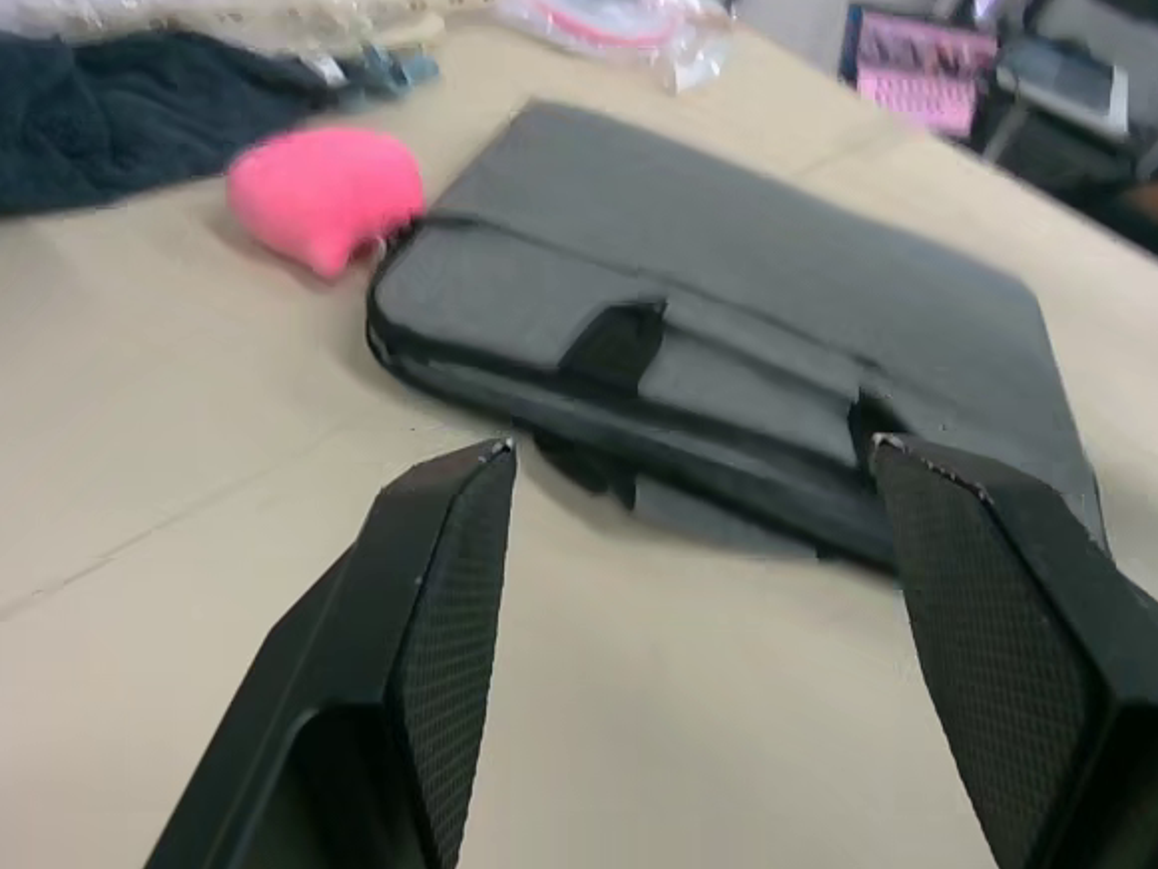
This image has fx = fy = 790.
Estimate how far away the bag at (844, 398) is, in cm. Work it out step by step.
Actual size ≈ 38.3 cm
Endpoints: (415, 234), (1096, 495)
Size in pixels = √((1096 - 415)² + (495 - 234)²) = 729 px
Distance = focal length · actual size / size in pixels = 790 · 38.3 / 729 = 41.5 cm
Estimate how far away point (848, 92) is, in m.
0.850
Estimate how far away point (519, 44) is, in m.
0.694
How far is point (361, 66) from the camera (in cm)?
54.3
